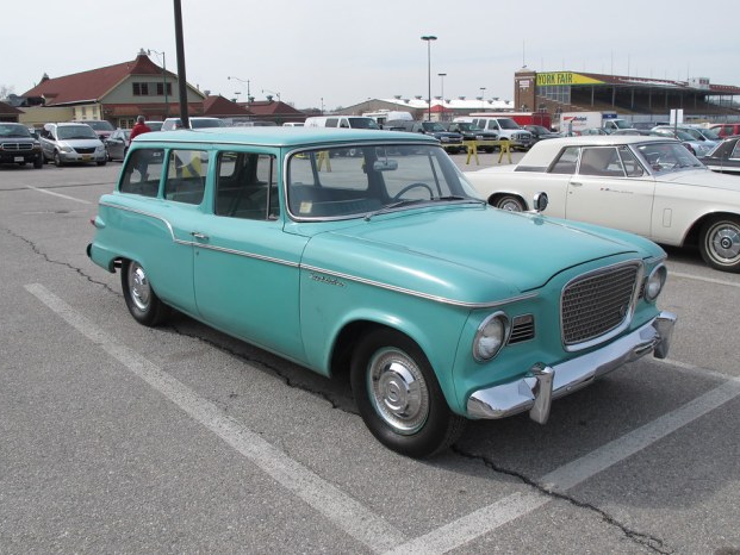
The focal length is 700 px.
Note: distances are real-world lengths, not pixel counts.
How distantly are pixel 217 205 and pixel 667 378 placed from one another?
3315 millimetres

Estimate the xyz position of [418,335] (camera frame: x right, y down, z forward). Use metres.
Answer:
(0.24, 0.28, 3.37)

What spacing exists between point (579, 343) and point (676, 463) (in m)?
0.78

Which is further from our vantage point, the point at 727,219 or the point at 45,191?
the point at 45,191

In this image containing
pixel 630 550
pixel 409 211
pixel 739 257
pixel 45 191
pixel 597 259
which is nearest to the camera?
pixel 630 550

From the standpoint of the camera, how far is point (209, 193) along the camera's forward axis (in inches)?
194

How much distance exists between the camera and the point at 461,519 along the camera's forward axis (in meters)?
3.13

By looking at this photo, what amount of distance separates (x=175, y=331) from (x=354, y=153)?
94.4 inches

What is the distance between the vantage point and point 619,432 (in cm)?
394

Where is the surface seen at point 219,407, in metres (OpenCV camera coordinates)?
(-0.94, 0.81, 4.39)

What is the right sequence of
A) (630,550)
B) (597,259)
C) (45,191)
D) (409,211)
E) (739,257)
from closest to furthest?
(630,550)
(597,259)
(409,211)
(739,257)
(45,191)

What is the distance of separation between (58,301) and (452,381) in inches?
198

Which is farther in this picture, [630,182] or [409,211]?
[630,182]

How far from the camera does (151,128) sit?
3148 cm

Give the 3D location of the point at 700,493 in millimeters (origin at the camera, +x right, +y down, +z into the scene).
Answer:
(1562, 1023, 3277)

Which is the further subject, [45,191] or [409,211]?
[45,191]

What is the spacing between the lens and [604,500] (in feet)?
10.6

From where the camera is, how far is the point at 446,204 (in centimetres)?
472

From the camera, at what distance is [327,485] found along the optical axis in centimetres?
345

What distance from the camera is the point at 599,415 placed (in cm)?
418

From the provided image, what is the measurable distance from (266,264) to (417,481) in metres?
1.60

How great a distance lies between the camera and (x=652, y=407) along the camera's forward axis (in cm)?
427

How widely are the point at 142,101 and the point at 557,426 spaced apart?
68704mm
